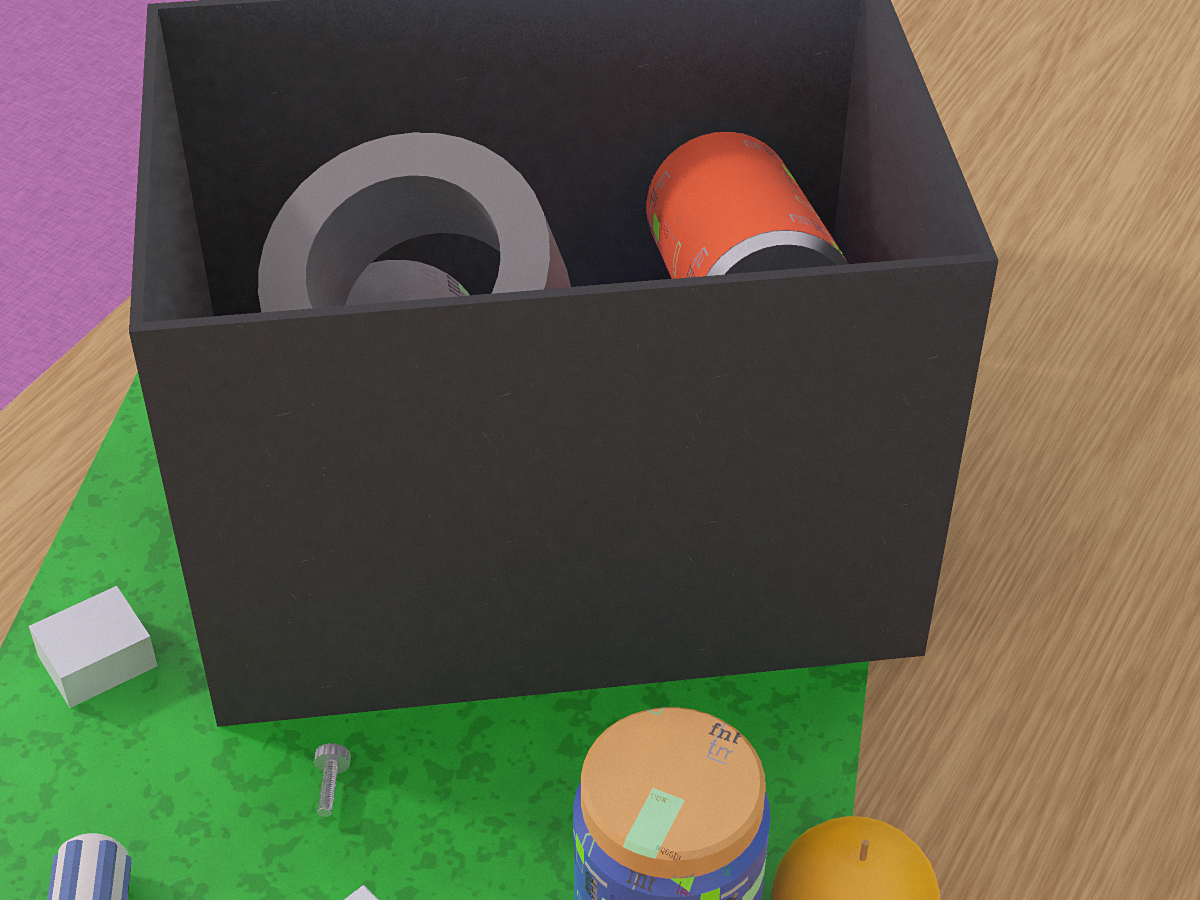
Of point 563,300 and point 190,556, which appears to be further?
point 190,556

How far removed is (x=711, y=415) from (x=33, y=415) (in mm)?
384

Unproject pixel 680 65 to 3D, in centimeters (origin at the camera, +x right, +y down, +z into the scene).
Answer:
(3.5, -16.5, 85.9)

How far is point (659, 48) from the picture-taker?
2.795 feet

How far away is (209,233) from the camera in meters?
0.891

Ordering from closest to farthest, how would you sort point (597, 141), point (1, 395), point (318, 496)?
1. point (318, 496)
2. point (597, 141)
3. point (1, 395)

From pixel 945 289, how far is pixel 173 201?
1.022 feet

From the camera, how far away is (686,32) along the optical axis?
2.781ft

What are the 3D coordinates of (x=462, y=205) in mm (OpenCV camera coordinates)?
(-54, -96, 782)

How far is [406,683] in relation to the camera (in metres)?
0.823

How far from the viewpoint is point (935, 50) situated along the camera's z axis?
3.850 ft

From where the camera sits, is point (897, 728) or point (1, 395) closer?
point (897, 728)

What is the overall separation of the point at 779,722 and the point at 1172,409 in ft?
0.901

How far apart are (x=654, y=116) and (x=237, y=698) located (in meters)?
0.308

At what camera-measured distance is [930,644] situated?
2.820 feet

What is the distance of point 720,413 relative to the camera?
734 millimetres

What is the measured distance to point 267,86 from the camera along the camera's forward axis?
2.757 ft
